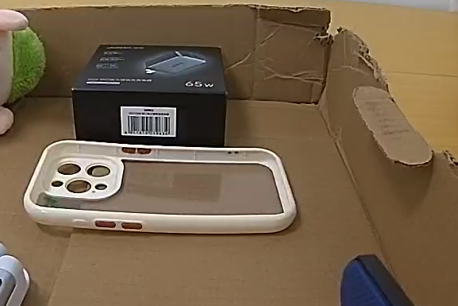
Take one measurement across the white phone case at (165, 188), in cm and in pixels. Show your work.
Physical size ≈ 15.4 cm
Endpoints: (29, 183), (292, 193)
Apparent size = √((292 − 29)² + (193 − 183)²) = 263 px
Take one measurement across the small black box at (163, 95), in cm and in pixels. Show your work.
Physical size ≈ 9.9 cm
Endpoints: (72, 93), (225, 97)
Apparent size = √((225 − 72)² + (97 − 93)²) = 153 px
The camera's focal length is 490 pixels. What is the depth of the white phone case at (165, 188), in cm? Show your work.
Depth = focal length × physical size ÷ apparent size = 490 × 15.4 ÷ 263 = 28.7 cm
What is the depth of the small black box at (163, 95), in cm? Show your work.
Depth = focal length × physical size ÷ apparent size = 490 × 9.9 ÷ 153 = 31.7 cm
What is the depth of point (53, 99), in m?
0.413
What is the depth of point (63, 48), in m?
0.404
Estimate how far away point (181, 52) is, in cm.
37.6
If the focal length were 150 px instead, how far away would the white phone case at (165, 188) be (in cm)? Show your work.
Depth = focal length × physical size ÷ apparent size = 150 × 15.4 ÷ 263 = 8.8 cm
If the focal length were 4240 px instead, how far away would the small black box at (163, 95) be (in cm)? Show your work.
Depth = focal length × physical size ÷ apparent size = 4240 × 9.9 ÷ 153 = 274.4 cm
